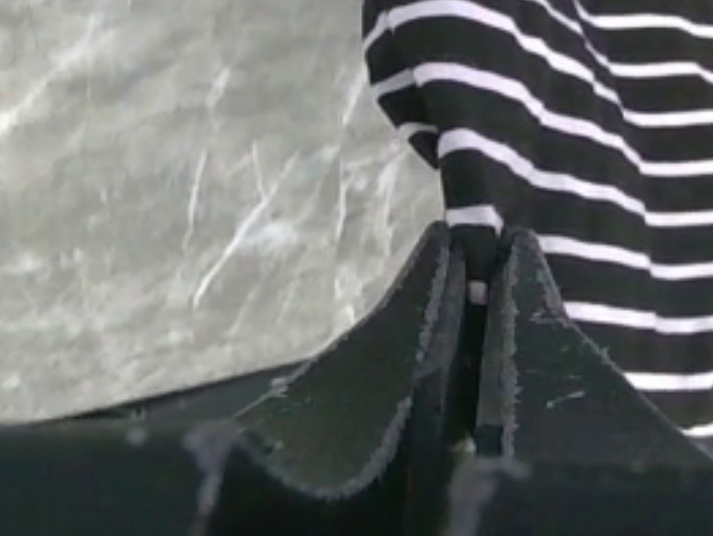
Q1. Estimate the camera's range to point (629, 306). Roughly is fine. Don't use digits.
A1. eighteen centimetres

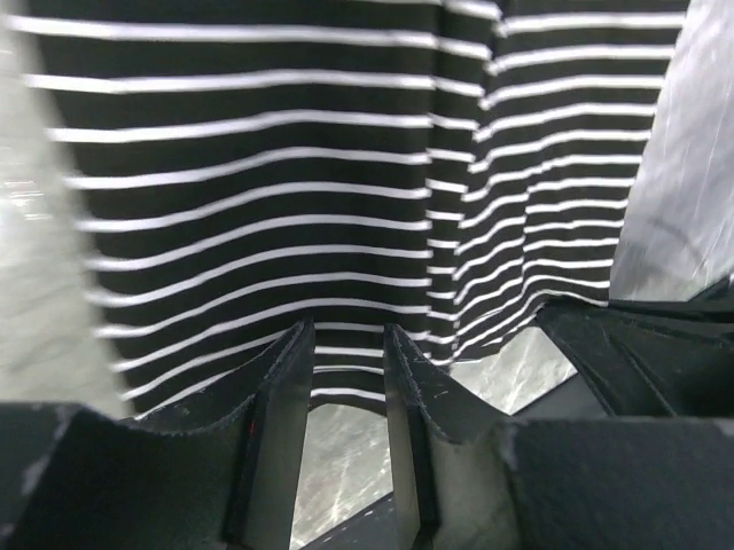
Q2. Estimate the camera's range to point (115, 102). Roughly is fine. Don't use digits.
A2. ten centimetres

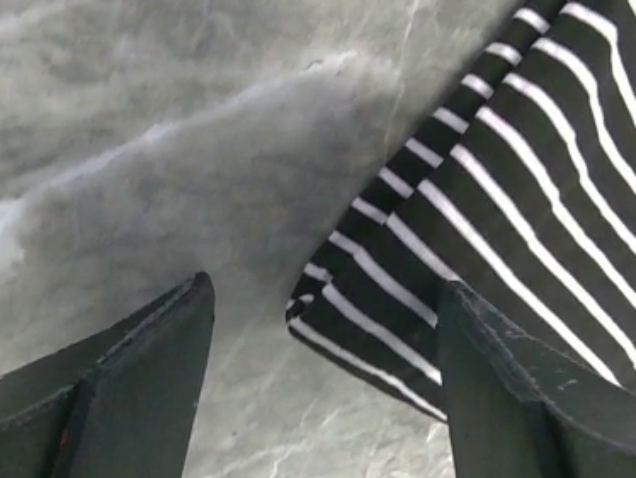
Q3. Estimate the camera's range to point (159, 337). Roughly is fine. Don't use digits.
A3. eleven centimetres

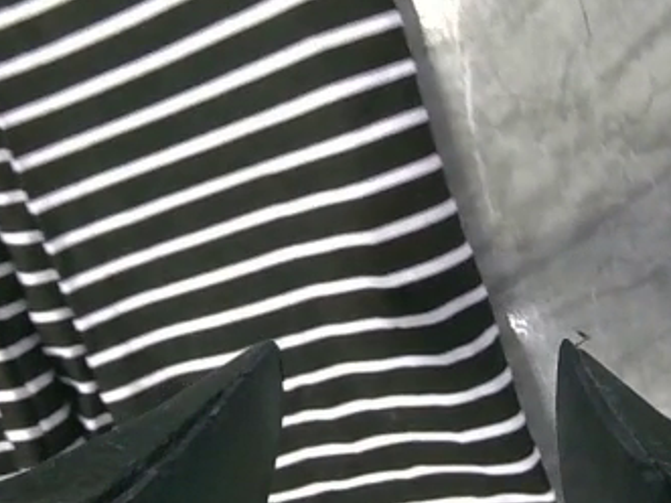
Q4. Estimate the camera's range to point (566, 360). Roughly is fine. Don't use digits.
A4. thirteen centimetres

